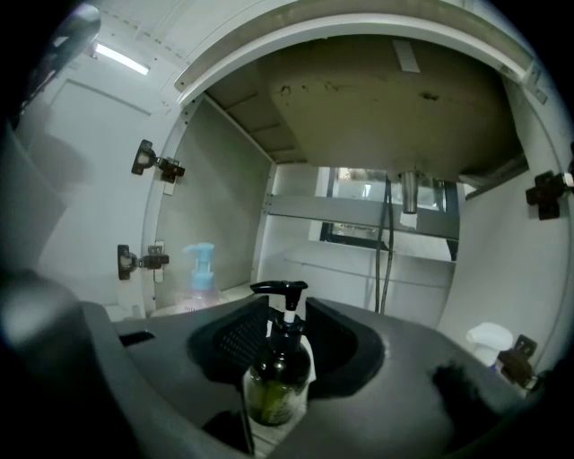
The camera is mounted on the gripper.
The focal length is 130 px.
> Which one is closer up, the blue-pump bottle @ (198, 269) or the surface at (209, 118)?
The blue-pump bottle @ (198, 269)
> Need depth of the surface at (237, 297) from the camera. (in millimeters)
Approximately 377 millimeters
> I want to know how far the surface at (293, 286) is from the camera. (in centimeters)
Approximately 9.7 centimeters
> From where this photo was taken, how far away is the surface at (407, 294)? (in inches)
Approximately 14.1 inches
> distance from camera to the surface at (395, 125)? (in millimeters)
Approximately 155 millimeters
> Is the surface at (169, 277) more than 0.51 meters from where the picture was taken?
Nope
